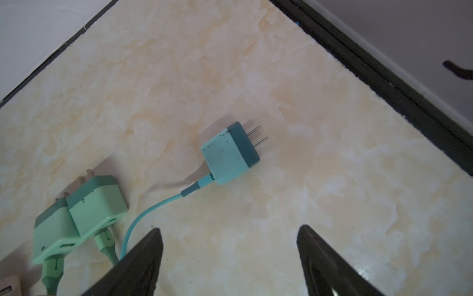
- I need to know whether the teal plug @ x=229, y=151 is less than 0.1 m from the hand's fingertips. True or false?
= True
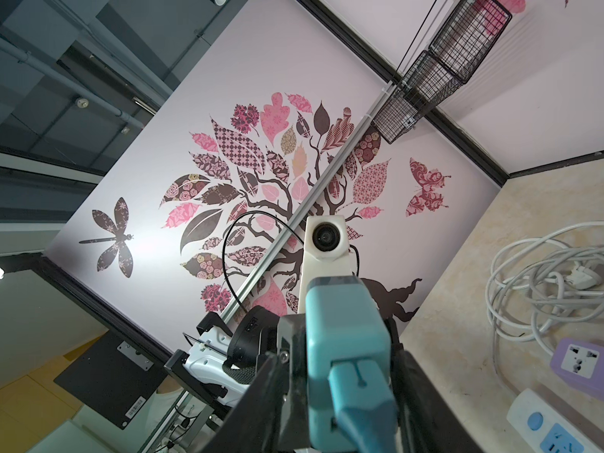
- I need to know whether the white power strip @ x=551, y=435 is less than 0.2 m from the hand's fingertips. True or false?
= False
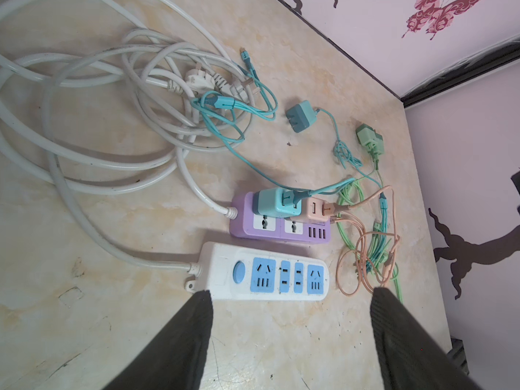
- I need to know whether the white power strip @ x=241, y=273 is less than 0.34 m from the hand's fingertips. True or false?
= True
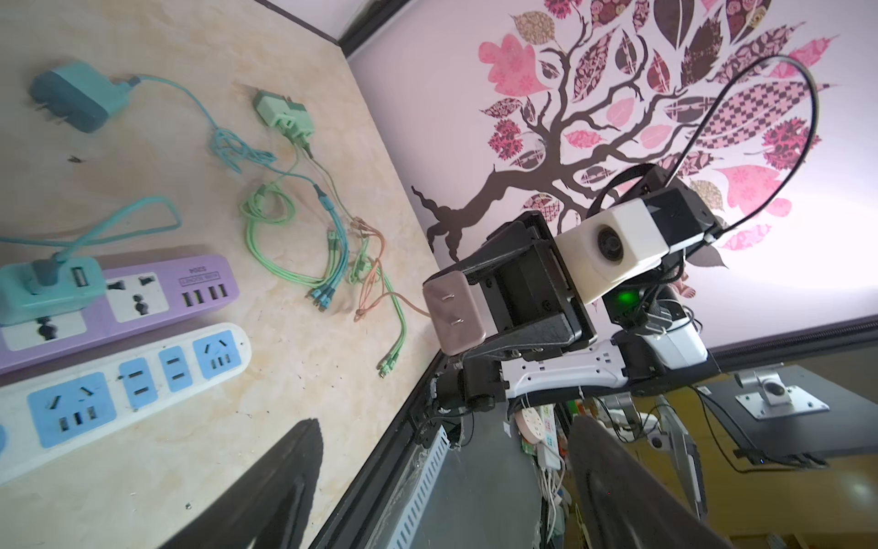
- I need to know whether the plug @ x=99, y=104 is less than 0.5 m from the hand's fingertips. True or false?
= True
